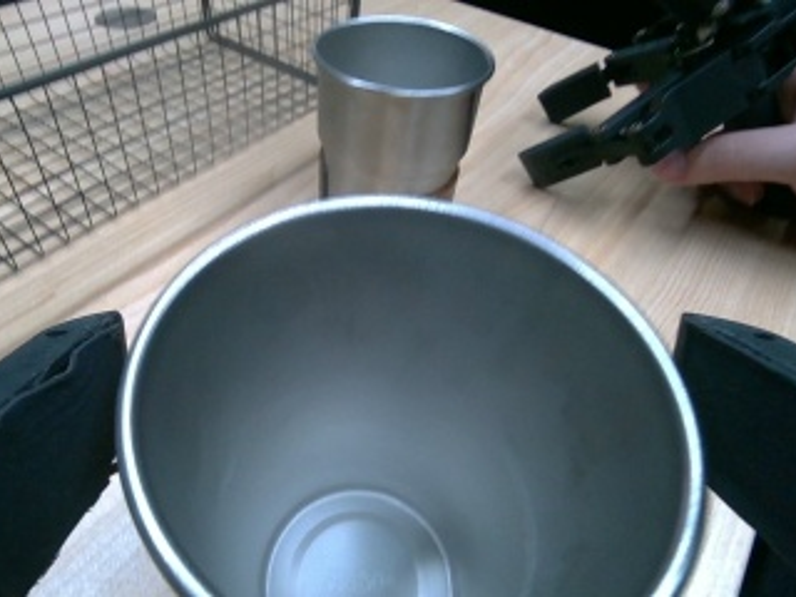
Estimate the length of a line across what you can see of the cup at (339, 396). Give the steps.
True size ~ 7.6 cm
Edges: (120, 396), (687, 396)
Size in the image = 687 - 120 = 567 px
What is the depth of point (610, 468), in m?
0.097
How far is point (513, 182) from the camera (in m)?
0.314
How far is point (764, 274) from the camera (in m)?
0.270
